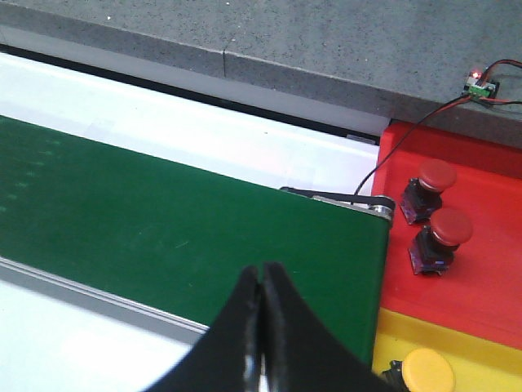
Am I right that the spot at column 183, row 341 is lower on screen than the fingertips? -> Yes.
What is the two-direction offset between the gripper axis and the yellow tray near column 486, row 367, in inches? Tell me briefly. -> Move 7.9 inches to the right and 8.2 inches down.
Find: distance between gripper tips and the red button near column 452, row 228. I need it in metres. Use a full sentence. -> The Euclidean distance from the gripper fingertips to the red button near column 452, row 228 is 0.305 metres.
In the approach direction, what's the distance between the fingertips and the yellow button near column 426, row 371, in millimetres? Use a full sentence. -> The fingertips would draw even with the yellow button near column 426, row 371 after a forward move of 130 millimetres.
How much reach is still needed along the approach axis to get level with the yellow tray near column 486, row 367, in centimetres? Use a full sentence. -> The along-axis distance from the fingertips to the yellow tray near column 486, row 367 works out to 18.7 centimetres.
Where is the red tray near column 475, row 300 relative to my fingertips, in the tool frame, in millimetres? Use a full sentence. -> Move the gripper 212 millimetres to the right, 177 millimetres down and 243 millimetres forward.
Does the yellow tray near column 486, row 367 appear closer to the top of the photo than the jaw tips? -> No.
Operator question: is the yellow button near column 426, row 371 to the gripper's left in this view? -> No
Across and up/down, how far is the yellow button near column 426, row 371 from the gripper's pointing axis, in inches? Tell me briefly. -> You'd move 4.6 inches to the right and 6.2 inches down.
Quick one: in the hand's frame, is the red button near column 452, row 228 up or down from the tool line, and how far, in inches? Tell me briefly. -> The gripper should go 3.7 inches down.
